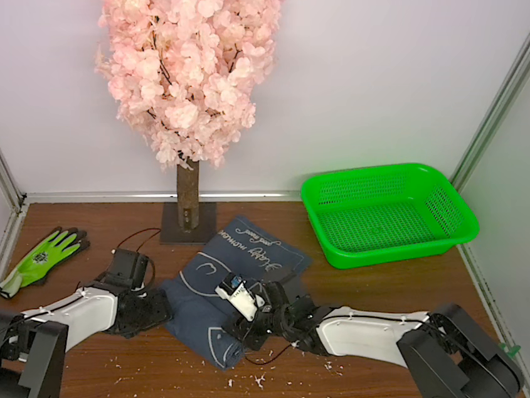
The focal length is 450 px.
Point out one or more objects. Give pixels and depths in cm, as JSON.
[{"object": "green plastic basket", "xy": [391, 213], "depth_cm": 118.6}, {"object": "pink cherry blossom tree", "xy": [182, 34], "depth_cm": 68.0}]
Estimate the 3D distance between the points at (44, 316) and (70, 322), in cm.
3.3
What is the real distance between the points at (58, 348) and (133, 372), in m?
0.435
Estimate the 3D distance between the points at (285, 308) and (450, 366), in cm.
28.9
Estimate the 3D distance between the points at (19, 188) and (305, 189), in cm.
77.8
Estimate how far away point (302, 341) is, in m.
0.719
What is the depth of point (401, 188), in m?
1.210
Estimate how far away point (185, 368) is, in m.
0.928
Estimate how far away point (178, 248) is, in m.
1.130
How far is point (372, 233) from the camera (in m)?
1.139
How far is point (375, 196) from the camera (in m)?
1.211
